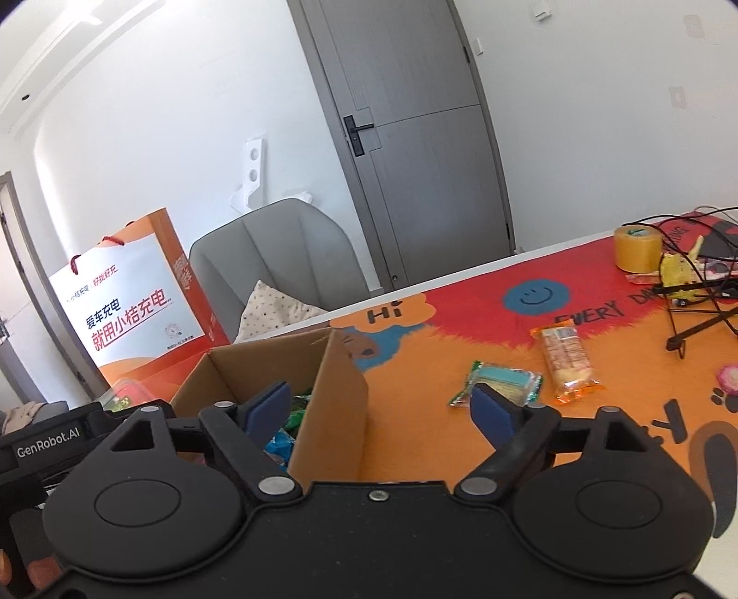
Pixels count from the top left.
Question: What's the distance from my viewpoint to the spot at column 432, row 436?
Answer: 28.9 cm.

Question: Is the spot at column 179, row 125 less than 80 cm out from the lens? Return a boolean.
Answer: False

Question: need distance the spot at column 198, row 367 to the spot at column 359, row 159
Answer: 165.8 cm.

